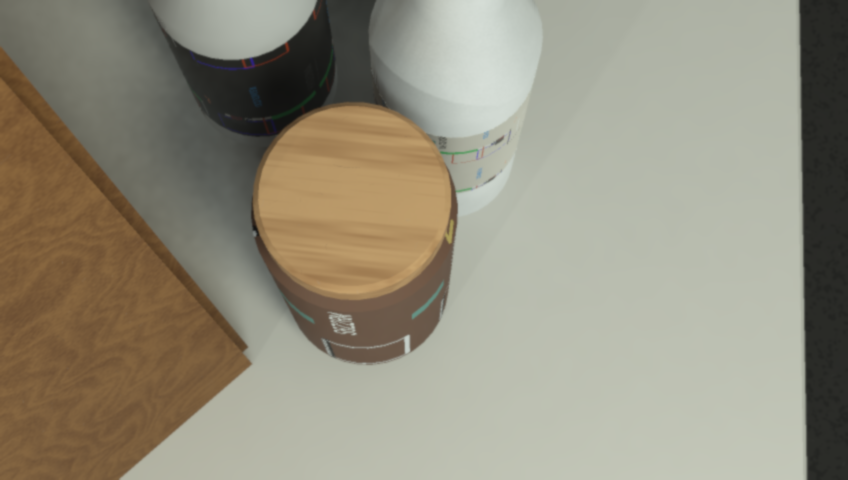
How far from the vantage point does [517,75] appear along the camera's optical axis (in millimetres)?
433

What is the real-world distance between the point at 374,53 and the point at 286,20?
0.137 feet

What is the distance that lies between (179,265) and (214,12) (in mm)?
102

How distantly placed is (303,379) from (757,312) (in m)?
0.20

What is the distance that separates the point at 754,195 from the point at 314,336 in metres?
0.21

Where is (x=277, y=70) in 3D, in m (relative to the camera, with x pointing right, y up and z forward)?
(-0.056, 0.065, 0.496)

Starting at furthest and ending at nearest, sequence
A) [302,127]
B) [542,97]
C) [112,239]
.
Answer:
1. [542,97]
2. [302,127]
3. [112,239]

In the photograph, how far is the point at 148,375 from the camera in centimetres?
44.4

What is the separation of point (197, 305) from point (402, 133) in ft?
0.28

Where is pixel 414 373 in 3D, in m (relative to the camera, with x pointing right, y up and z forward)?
(-0.004, -0.057, 0.556)

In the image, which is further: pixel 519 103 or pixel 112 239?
pixel 519 103

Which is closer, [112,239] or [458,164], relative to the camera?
[112,239]

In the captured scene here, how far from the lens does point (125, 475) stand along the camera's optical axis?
1.787 ft

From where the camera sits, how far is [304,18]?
47.5 cm

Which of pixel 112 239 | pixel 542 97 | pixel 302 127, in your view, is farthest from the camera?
pixel 542 97

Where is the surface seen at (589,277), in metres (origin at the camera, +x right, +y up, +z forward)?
(0.073, -0.016, 0.566)

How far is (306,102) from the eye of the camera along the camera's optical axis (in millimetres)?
546

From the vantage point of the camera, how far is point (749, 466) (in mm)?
547

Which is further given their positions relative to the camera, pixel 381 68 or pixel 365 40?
pixel 365 40

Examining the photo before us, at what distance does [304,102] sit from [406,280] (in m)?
0.15

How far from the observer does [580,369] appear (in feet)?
1.83

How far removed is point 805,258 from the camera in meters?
1.39

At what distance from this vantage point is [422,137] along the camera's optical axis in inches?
16.57
